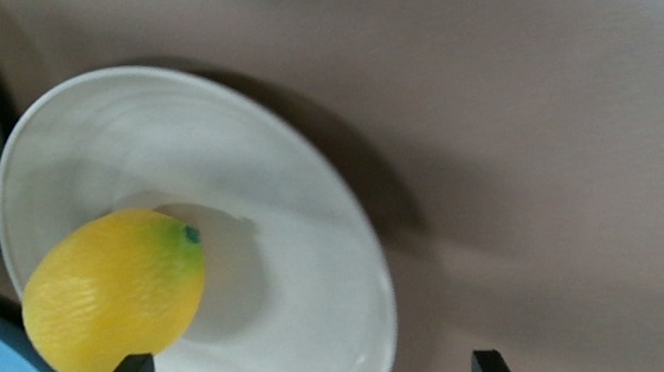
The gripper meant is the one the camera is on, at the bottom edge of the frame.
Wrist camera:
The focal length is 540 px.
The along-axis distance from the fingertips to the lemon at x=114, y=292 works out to 4.9 centimeters.
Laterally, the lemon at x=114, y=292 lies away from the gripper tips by 8.2 centimeters to the left.
